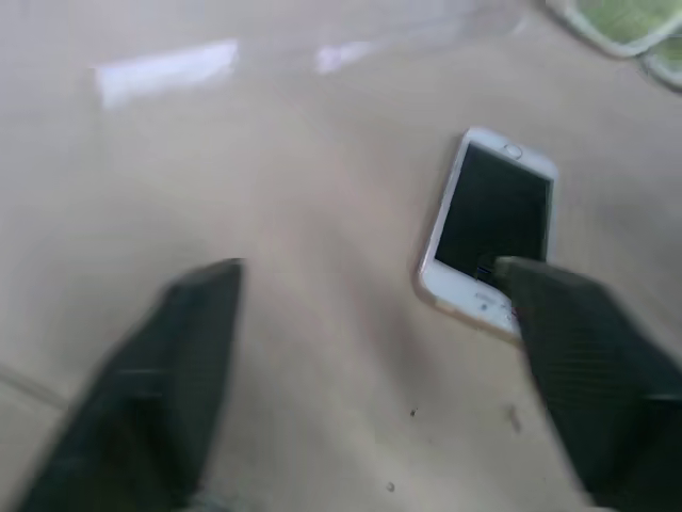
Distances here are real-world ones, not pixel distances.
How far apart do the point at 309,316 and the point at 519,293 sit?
80 mm

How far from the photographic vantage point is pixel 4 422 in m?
0.12

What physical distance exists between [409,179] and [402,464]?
0.427ft

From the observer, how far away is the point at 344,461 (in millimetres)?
130

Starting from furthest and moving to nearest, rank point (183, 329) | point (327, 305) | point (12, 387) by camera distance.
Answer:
1. point (327, 305)
2. point (12, 387)
3. point (183, 329)

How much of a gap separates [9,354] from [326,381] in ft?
0.32

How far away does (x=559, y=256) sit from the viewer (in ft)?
0.67

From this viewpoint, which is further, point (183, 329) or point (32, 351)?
point (32, 351)

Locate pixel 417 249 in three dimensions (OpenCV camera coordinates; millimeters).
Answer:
(33, -4, 186)

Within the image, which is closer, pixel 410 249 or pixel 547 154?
pixel 410 249

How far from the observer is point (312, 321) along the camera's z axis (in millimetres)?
155

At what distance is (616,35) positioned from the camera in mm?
327

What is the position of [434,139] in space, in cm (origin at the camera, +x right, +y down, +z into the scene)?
(5.1, -6.5, 23.2)

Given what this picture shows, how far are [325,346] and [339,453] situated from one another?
0.04 m

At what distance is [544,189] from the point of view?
0.729ft

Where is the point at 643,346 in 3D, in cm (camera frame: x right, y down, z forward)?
(4.6, 1.4, 6.4)

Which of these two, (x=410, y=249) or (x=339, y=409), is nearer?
(x=339, y=409)

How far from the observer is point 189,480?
69 millimetres

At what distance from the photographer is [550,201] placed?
219 millimetres

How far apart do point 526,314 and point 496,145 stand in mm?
170

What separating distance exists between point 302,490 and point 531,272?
0.292 ft

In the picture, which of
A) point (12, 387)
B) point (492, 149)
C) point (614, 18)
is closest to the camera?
point (12, 387)

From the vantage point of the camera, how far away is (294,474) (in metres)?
0.12
